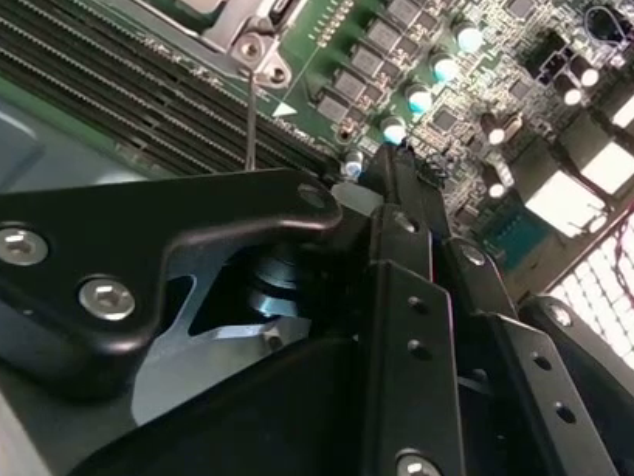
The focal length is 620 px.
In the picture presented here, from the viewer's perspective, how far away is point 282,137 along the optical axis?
22.3 cm

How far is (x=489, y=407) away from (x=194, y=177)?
5.8 centimetres

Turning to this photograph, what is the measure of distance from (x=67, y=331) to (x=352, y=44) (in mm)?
161

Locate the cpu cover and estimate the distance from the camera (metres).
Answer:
(273, 3), 0.194 metres

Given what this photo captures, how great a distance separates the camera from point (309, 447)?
7.1 cm

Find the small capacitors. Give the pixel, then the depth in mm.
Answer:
(420, 100), 206 mm

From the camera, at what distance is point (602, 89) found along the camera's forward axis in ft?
0.670

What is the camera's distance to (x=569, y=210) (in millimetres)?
202

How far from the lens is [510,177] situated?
8.91 inches

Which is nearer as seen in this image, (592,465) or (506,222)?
(592,465)

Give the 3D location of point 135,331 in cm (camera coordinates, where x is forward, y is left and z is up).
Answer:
(7.2, 2.1, -1.1)

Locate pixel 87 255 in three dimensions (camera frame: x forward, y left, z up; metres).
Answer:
(0.079, 0.029, -0.002)

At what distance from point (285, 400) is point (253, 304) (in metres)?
0.035

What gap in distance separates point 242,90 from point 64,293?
0.514 feet

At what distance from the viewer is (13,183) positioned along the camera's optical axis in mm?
202

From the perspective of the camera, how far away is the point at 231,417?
0.071 metres

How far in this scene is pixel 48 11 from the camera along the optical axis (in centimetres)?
20.3

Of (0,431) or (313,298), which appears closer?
(0,431)

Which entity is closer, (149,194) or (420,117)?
(149,194)
